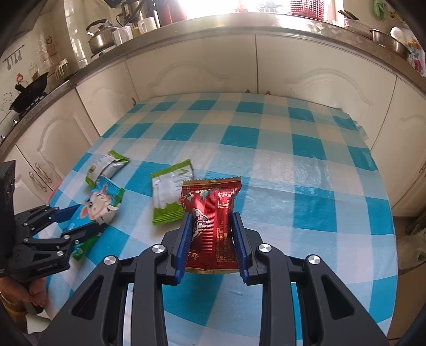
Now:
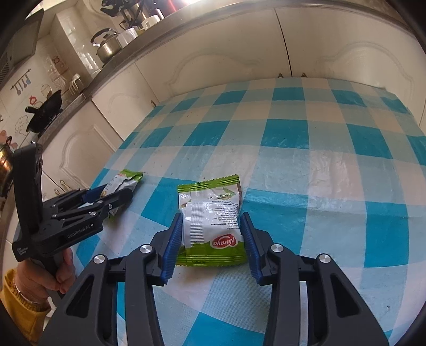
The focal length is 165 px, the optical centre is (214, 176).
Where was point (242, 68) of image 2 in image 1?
[217, 81]
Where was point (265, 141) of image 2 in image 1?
[224, 140]
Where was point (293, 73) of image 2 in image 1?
[259, 90]
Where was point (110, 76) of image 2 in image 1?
[99, 69]
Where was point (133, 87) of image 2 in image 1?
[119, 83]
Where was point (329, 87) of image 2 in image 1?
[287, 105]
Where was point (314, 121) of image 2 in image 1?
[265, 129]
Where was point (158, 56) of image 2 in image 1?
[147, 59]
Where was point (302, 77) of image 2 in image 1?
[266, 94]
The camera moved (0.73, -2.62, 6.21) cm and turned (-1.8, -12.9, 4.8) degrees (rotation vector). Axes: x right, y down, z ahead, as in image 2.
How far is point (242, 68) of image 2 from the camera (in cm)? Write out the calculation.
Match in image 1: (217, 81)
Lens distortion: too large to triangulate
Estimated depth ≈ 30.6 cm
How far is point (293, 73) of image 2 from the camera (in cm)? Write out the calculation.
Match in image 1: (259, 90)
Lens distortion: too large to triangulate
Estimated depth ≈ 26.8 cm
